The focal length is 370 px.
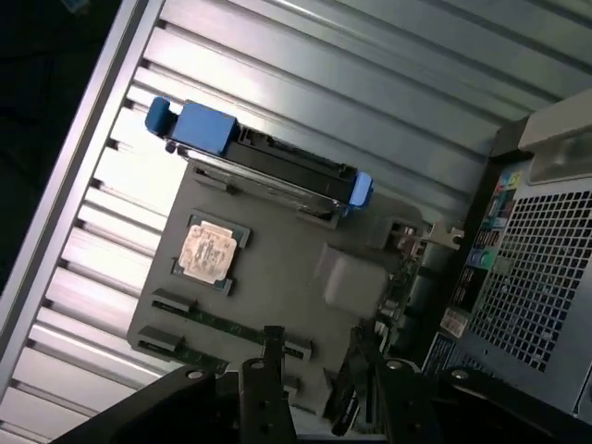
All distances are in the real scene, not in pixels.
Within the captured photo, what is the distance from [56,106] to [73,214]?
39.18 inches

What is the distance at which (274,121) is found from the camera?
33.5cm

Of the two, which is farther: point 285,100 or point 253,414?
point 285,100

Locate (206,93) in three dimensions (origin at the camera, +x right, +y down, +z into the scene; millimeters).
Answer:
(-81, -122, 334)

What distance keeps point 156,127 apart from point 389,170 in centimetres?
22.5

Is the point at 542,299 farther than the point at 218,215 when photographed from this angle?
No

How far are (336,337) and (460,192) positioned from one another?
6.94 inches

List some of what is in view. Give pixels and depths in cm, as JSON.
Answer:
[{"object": "grey tray", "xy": [278, 278], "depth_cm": 32.7}, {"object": "ram", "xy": [217, 324], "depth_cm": 31.5}, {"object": "hard drive", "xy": [269, 166], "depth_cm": 18.2}, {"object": "square processor chip", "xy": [210, 251], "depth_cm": 31.3}]

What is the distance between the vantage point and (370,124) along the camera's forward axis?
0.336 meters

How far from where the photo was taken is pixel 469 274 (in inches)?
12.10

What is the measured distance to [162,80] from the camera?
33.4 cm

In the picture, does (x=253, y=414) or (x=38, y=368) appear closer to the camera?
(x=253, y=414)

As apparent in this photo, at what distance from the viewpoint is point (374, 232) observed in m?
0.327

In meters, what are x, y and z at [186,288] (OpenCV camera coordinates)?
(-0.097, 0.055, 0.325)

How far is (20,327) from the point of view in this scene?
33.1 cm

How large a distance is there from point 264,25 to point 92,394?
0.377 meters

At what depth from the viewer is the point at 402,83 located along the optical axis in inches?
13.25

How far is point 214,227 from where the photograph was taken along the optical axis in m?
0.314
